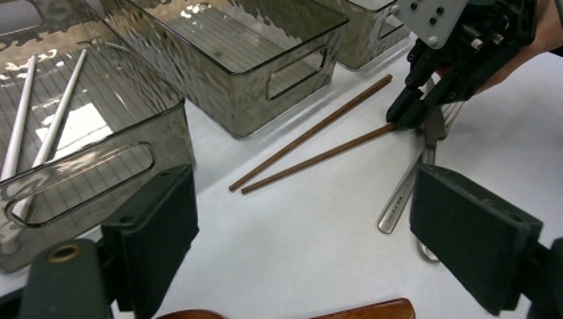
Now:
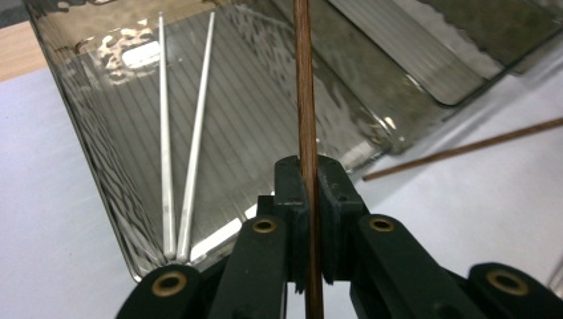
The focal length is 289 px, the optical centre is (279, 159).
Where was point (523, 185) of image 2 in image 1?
[358, 147]
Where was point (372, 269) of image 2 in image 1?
on the gripper
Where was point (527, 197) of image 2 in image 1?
[361, 156]
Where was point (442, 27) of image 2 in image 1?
[286, 40]
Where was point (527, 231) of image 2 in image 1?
[360, 183]
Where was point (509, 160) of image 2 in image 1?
[346, 130]
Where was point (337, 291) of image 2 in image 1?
hidden
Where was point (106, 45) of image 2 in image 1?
out of view
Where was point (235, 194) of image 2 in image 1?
[79, 185]
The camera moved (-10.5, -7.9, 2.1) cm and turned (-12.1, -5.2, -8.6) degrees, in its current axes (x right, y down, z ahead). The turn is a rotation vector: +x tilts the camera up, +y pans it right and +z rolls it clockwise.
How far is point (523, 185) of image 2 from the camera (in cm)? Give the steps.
Same point in image 1: (358, 147)
Lens distortion: small
Without the rotation = (358, 147) rotated by (12.1, 5.2, 8.6) degrees = (395, 98)
Parallax in x = 395 - 523 = -128 px
Pixels from centre = 395 - 279 = 116 px
Depth = (focal length * move right - pixels from centre * move ahead) / parallax = (289 * (-10.5) - 116 * 2.1) / (-128) = (-3034.5 - 243.6) / (-128) = -3278.1 / (-128) = 25.6 cm
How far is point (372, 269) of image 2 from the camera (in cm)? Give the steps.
Same point in image 1: it moves with the camera, so can't triangulate
Estimated depth ≈ 6.2 cm
